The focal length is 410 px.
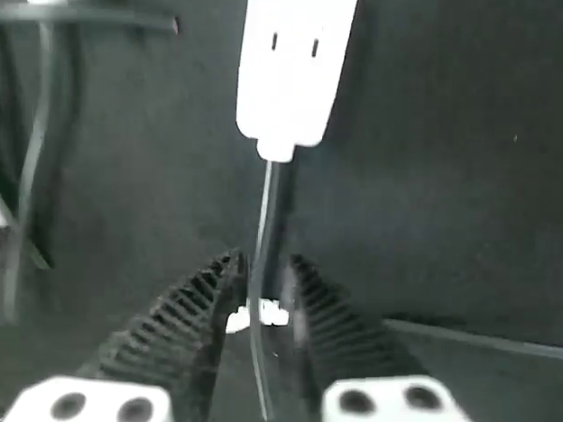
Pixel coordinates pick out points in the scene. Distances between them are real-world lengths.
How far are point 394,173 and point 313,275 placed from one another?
0.202 feet

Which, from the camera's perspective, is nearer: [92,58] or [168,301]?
[168,301]

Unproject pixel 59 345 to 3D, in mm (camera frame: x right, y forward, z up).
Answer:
(-112, 208, -68)

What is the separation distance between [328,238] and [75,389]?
115 millimetres

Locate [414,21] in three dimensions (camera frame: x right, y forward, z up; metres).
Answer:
(0.042, 0.131, 0.061)

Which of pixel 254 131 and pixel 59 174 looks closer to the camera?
pixel 254 131

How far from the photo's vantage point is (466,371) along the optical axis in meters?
0.212

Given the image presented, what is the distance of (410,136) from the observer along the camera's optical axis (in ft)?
0.493

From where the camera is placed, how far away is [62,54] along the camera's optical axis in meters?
0.137

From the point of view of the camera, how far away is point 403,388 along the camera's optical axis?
7.8cm

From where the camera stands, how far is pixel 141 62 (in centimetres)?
13.8

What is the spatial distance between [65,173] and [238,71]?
3.15 inches

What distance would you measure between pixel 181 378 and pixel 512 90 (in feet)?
0.451

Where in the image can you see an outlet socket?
(292, 67)

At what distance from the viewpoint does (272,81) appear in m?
0.125

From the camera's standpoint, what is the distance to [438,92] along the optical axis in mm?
142

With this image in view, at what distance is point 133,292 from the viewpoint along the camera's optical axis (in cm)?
18.9
